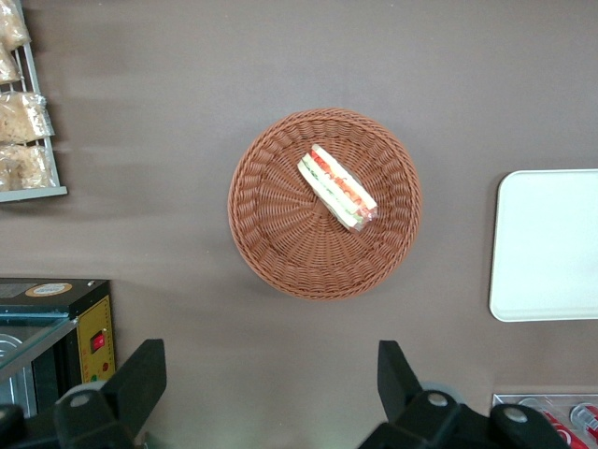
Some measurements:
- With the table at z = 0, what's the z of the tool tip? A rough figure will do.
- The tips are 449mm up.
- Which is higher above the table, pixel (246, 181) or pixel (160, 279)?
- Pixel (246, 181) is higher.
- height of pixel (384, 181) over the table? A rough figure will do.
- It's 15mm up.
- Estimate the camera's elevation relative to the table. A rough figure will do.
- It's 600mm up.
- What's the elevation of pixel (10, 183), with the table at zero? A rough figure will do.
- Its height is 52mm.
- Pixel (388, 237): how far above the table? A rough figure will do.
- It's 25mm up.
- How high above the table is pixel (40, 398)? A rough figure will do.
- It's 136mm up.
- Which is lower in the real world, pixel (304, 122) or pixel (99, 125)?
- Pixel (99, 125) is lower.
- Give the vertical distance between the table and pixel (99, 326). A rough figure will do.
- Its height is 53mm.
